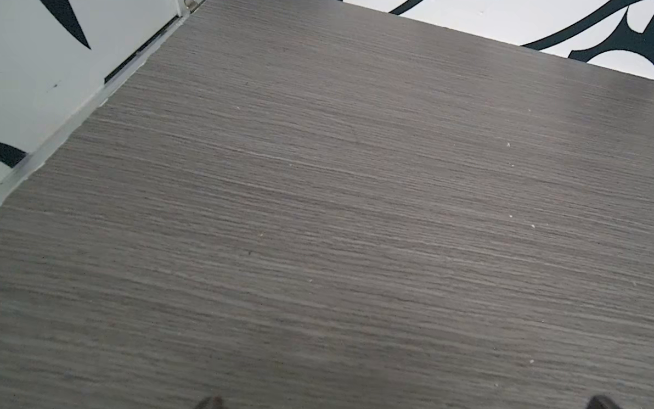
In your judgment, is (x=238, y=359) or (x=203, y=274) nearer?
(x=238, y=359)

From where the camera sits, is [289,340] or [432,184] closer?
[289,340]

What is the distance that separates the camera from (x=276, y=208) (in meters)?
0.223

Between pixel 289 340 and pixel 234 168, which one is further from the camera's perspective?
pixel 234 168

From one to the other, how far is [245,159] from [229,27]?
0.550 ft

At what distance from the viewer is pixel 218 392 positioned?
16.2 centimetres

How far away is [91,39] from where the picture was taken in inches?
13.12

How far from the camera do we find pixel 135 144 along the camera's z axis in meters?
0.257

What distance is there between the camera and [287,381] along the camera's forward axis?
0.535 feet

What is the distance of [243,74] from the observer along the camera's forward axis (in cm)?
31.2

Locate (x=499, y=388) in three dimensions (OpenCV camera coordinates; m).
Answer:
(0.080, 0.079, 0.156)

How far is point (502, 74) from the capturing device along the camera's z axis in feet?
1.087

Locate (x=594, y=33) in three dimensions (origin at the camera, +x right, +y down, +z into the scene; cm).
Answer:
(29.9, -18.1, 36.3)

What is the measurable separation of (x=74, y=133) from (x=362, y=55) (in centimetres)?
21.8

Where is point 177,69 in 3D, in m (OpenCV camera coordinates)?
(-0.110, -0.097, 0.314)

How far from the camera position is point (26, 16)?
0.923ft

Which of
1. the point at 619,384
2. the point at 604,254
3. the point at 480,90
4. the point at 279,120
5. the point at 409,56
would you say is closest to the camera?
the point at 619,384

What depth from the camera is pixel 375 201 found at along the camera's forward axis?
0.227 meters

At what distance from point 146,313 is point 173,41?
0.237 meters

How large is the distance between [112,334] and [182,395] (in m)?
0.042

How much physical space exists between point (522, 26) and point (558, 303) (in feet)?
1.068

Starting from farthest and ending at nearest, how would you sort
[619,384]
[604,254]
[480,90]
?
[480,90], [604,254], [619,384]

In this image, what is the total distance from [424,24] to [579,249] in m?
0.283
